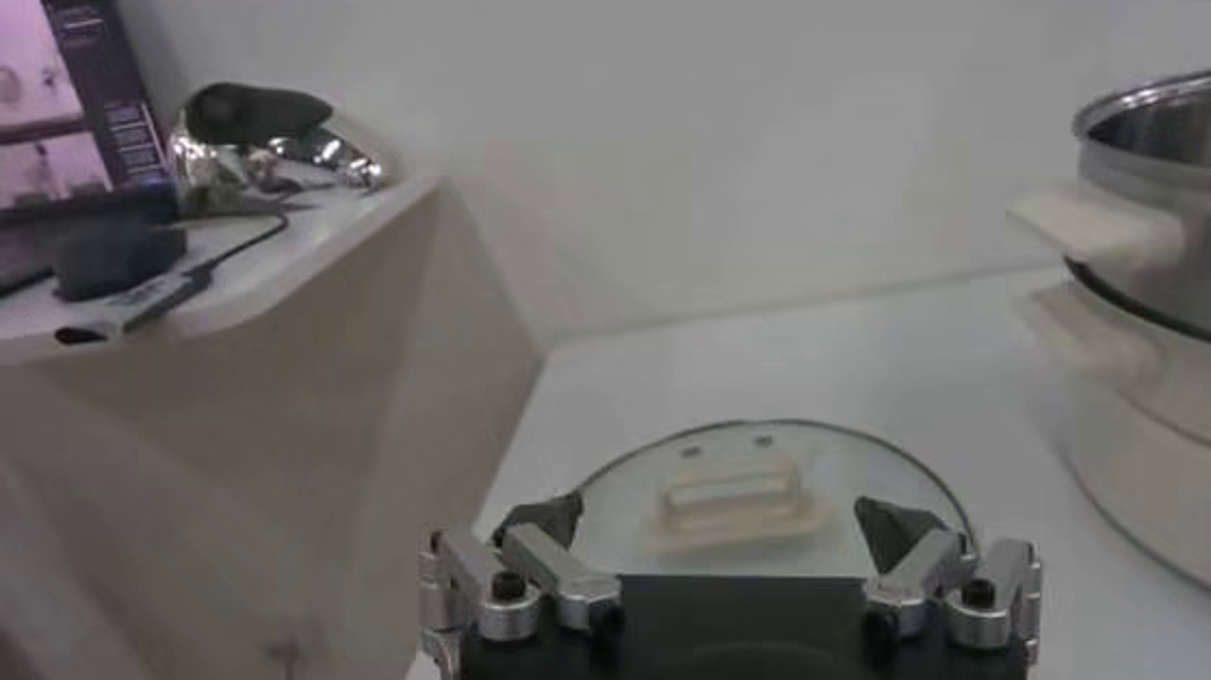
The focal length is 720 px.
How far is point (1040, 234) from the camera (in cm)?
33.8
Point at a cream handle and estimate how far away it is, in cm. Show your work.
Location: (1105, 230)
Opposite edges: (1023, 201), (1178, 257)
Size in pixels = sqrt((1178 - 1023)**2 + (257 - 201)**2) = 165 px
True size ~ 7.8 cm
Distance = focal length * true size / size in pixels = 720 * 7.8 / 165 = 34.0 cm
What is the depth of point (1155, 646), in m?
0.344
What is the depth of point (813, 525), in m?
0.420
